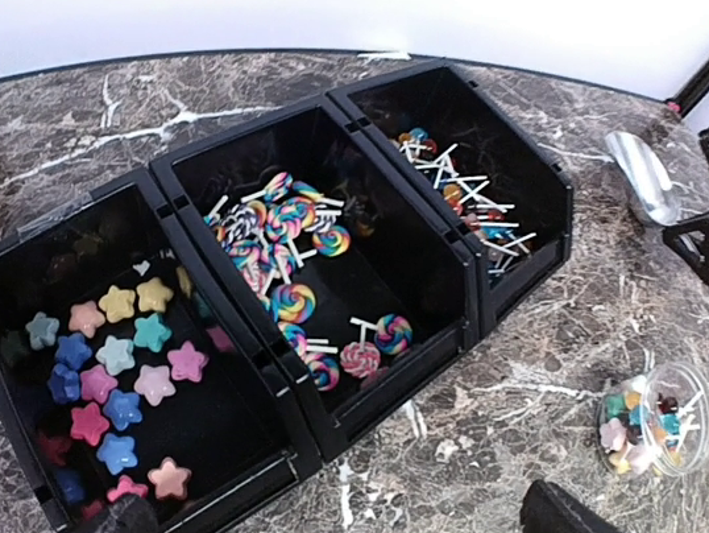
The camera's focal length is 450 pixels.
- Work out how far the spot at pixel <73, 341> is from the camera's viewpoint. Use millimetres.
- Roughly 225 mm
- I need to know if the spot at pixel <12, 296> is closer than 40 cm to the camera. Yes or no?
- Yes
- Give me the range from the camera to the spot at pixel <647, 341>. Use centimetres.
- Roughly 35.1 cm
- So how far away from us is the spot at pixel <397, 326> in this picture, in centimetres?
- Roughly 28.7 cm
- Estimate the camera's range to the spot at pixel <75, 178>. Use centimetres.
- Roughly 29.1 cm
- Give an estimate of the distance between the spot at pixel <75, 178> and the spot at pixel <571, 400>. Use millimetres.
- Roughly 408 mm
